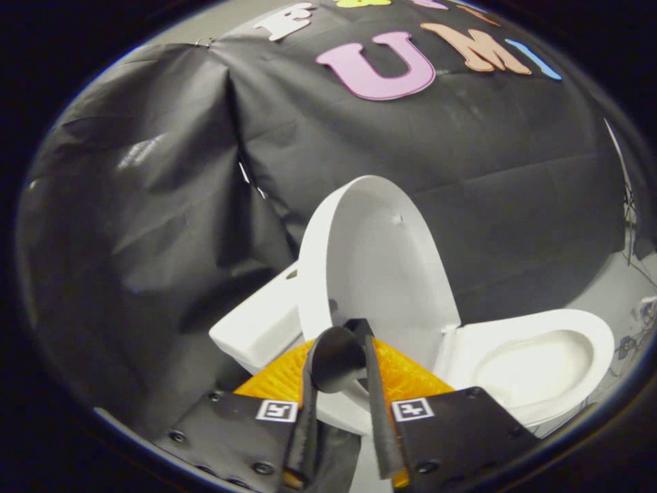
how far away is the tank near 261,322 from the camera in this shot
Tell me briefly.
About 20.4 cm from the camera.
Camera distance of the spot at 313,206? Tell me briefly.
62.2 cm from the camera.
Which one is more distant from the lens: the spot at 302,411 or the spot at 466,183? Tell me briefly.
That's the spot at 466,183.
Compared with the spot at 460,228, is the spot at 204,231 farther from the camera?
No
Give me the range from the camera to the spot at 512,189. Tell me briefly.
43.1 cm from the camera.
